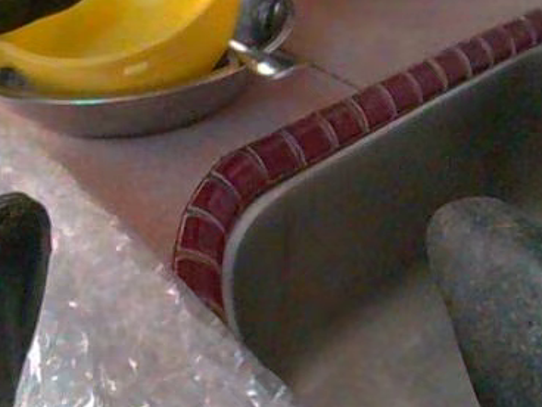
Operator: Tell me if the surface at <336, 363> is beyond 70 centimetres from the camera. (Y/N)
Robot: N
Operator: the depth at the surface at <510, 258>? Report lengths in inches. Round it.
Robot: 3 inches
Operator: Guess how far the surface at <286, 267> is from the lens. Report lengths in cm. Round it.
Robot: 27 centimetres
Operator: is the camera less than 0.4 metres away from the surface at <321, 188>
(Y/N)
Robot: Y
